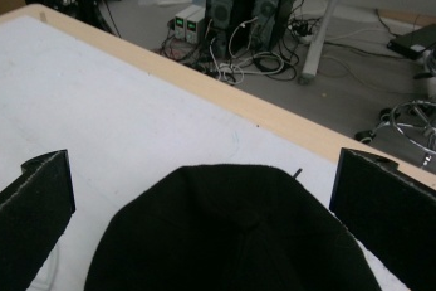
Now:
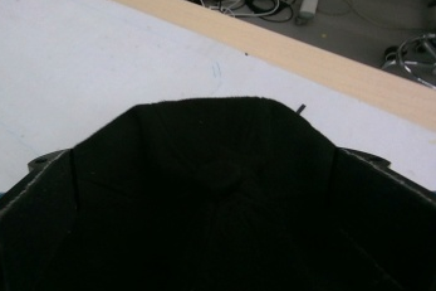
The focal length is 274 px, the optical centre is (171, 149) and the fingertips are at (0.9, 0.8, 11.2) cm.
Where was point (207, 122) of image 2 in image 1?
[232, 180]
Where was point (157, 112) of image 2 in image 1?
[199, 172]
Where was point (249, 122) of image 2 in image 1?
[261, 182]
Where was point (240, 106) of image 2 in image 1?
[256, 172]
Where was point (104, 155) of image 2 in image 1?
[163, 200]
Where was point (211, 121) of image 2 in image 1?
[235, 180]
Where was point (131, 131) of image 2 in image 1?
[181, 184]
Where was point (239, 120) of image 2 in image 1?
[254, 180]
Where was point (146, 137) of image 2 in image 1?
[191, 189]
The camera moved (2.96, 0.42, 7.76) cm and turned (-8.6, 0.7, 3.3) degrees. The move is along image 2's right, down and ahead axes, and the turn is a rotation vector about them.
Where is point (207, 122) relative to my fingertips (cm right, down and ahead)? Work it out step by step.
In image 1: (232, 180)
Lens distortion: small
Corrected for the turn = (232, 180) rotated by (8.6, -0.7, -3.3) degrees = (229, 135)
Disparity in x = 229 - 207 = 22 px
Pixels from centre = 229 - 171 = 58 px
Depth = (focal length * move right - pixels from centre * move ahead) / disparity = (274 * 2.96 - 58 * 7.76) / 22 = (811.04 - 450.08) / 22 = 360.96 / 22 = 16.4 cm
Right of the camera = (x - centre x) * depth / focal length = (207 - 171) * 16.4 / 274 = 2.2 cm
Down from the camera = (y - centre y) * depth / focal length = (122 - 149) * 16.4 / 274 = -1.6 cm
From the fingertips = (right, down, depth) - fingertips = (2.2, -1.6, 16.4) - (0.9, 0.8, 11.2) = (1.3, -2.4, 5.2) cm
Between the fingers? no
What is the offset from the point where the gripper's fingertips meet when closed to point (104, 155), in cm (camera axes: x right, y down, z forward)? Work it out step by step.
In image 1: (163, 200)
Lens distortion: small
Corrected for the turn = (163, 200) rotated by (8.6, -0.7, -3.3) degrees = (162, 159)
Disparity in x = 162 - 104 = 58 px
Pixels from centre = 162 - 171 = -9 px
Depth = (focal length * move right - pixels from centre * move ahead) / disparity = (274 * 2.96 - (-9) * 7.76) / 58 = (811.04 - (-69.84)) / 58 = 880.88 / 58 = 15.2 cm
Right of the camera = (x - centre x) * depth / focal length = (104 - 171) * 15.2 / 274 = -3.7 cm
Down from the camera = (y - centre y) * depth / focal length = (155 - 149) * 15.2 / 274 = 0.3 cm
From the fingertips = (right, down, depth) - fingertips = (-3.7, 0.3, 15.2) - (0.9, 0.8, 11.2) = (-4.6, -0.5, 4.0) cm
Between the fingers? no
